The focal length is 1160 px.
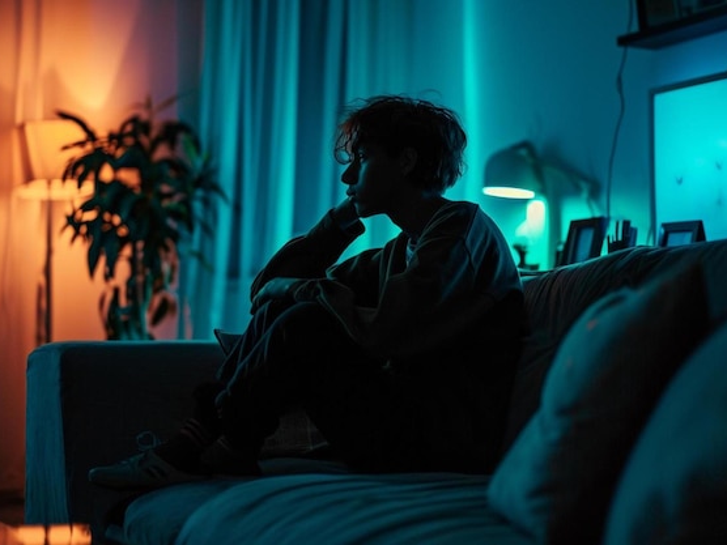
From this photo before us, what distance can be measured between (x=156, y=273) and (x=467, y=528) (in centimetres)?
323

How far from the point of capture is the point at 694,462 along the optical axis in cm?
93

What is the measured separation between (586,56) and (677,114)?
0.52m

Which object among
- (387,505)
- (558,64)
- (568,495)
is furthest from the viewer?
(558,64)

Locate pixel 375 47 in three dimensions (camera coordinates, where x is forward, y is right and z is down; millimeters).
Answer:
(4738, 51, -921)

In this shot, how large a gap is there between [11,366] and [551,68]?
2392mm

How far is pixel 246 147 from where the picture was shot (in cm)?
466

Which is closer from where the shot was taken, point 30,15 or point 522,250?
point 522,250

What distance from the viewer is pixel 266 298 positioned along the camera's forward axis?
7.35 feet

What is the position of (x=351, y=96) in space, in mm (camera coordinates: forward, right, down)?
(4688, -50, -715)

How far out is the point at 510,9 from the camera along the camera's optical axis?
13.8 ft

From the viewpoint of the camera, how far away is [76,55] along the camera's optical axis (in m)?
4.79

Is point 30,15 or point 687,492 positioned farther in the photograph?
point 30,15

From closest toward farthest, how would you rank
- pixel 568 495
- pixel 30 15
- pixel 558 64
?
pixel 568 495 → pixel 558 64 → pixel 30 15

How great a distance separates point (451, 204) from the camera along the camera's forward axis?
2.19 meters

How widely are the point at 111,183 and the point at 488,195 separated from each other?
1398 millimetres

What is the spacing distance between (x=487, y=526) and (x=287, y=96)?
349cm

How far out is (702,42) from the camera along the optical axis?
340 centimetres

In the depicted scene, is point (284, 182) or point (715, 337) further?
point (284, 182)

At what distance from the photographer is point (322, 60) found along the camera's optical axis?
4774 millimetres

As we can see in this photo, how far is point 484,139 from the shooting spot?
4337mm

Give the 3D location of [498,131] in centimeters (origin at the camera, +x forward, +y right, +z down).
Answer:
(424, 50, -52)

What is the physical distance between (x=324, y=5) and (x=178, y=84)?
2.32 ft
